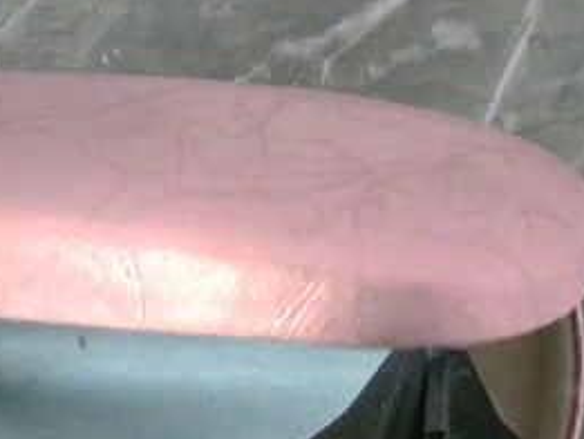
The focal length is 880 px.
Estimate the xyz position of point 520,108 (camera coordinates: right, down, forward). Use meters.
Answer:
(0.042, -0.020, 0.158)

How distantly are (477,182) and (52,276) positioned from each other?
0.059 m

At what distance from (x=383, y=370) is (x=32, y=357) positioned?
0.087m

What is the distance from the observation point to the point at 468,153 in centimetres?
13.2

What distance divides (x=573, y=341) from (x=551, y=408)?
14 millimetres

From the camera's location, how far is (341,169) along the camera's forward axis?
13.0 cm

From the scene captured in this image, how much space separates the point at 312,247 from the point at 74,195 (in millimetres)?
33

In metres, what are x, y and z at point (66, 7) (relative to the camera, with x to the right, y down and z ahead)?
(-0.043, -0.041, 0.184)

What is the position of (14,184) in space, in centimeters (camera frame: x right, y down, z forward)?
(-3.7, -0.5, 12.9)

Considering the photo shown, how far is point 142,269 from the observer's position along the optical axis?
0.121m

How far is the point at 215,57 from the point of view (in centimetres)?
17.5

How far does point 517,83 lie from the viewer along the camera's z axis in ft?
0.517

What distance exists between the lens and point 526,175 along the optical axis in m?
0.131

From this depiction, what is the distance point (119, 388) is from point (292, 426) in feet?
0.121

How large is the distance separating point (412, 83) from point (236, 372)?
0.065 metres

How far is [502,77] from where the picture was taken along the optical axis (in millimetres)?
158

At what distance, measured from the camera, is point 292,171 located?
13.0 cm

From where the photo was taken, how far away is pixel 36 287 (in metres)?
0.123
